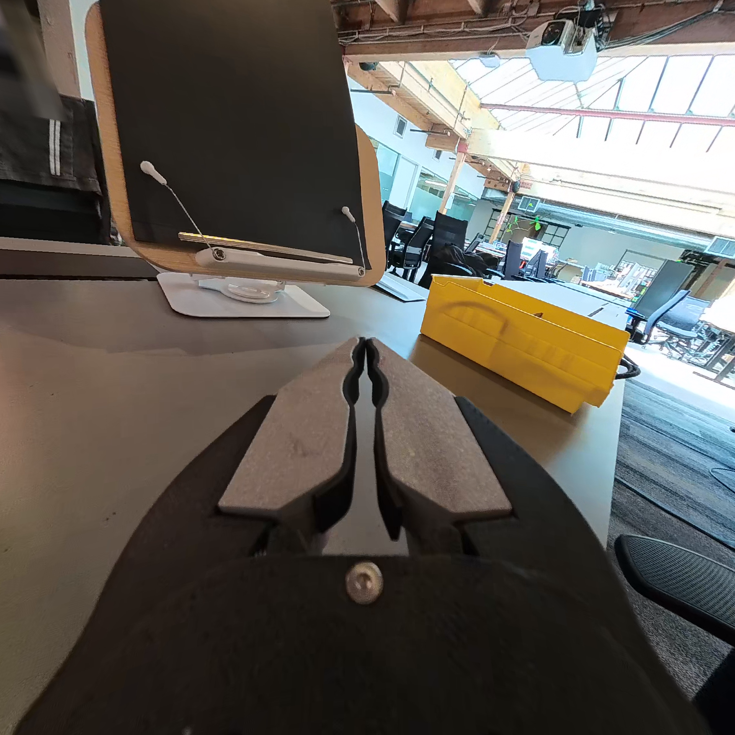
| pixel <532, 437> to pixel <147, 124> dist (feet) | 1.6 |
| pixel <147, 124> camera range (feet) | 0.9 |
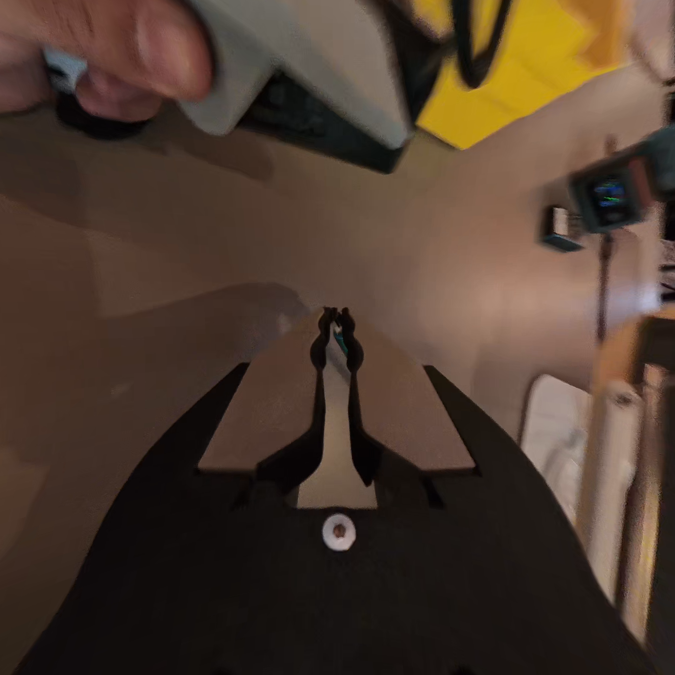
| pixel <583, 524> to pixel <233, 374> dist (feet) | 0.8 |
| pixel <141, 446> camera range (feet) | 0.5 |
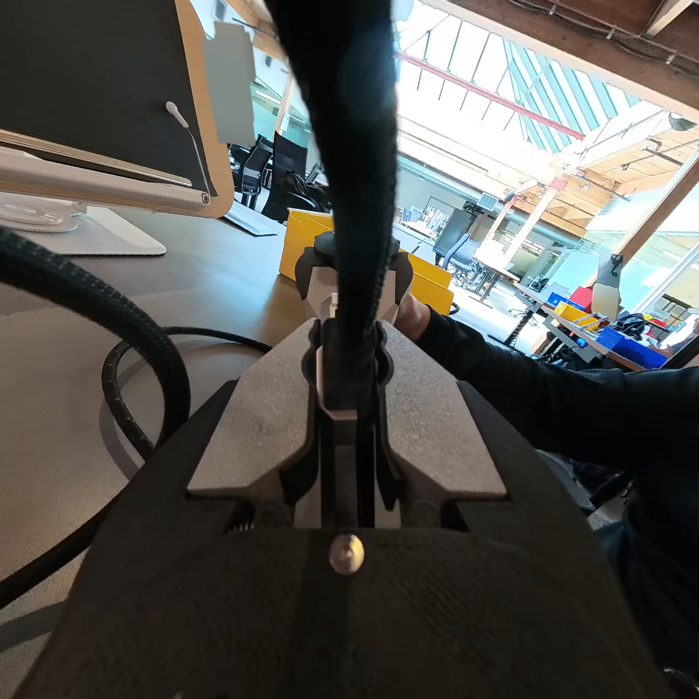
| pixel <154, 393> to pixel <681, 675> dist (feet) | 1.4 |
| pixel <364, 391> camera range (feet) | 0.3 |
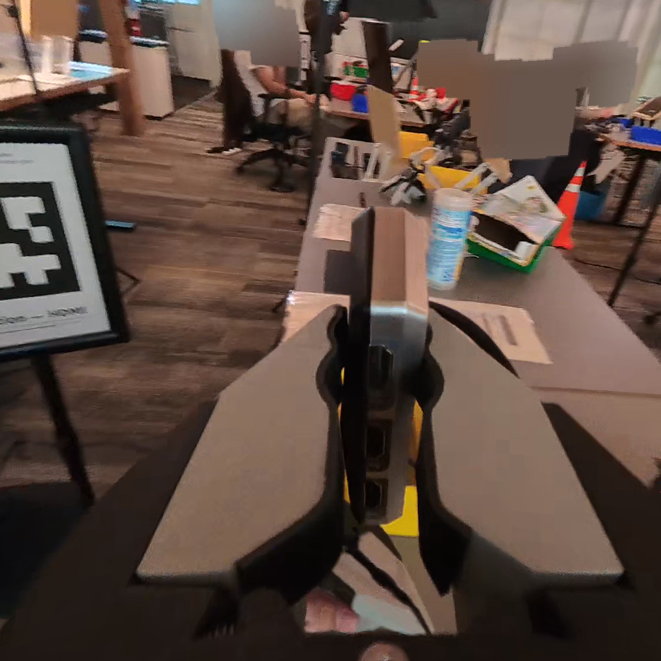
| pixel <149, 192> to pixel <202, 187> dist (feet) | 1.4 |
| pixel <367, 344> camera range (feet) | 0.4 |
